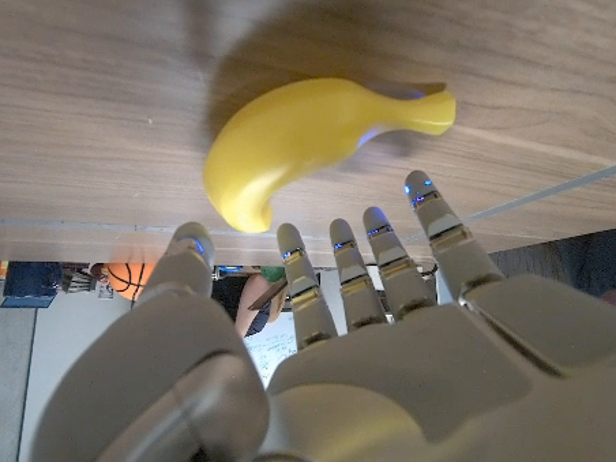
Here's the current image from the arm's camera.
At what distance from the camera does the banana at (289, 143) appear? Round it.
roughly 12 cm
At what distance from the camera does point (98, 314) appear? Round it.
roughly 197 cm
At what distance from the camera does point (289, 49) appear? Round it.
roughly 11 cm
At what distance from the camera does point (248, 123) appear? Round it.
roughly 13 cm
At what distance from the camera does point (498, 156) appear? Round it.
roughly 20 cm
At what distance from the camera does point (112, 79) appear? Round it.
roughly 12 cm
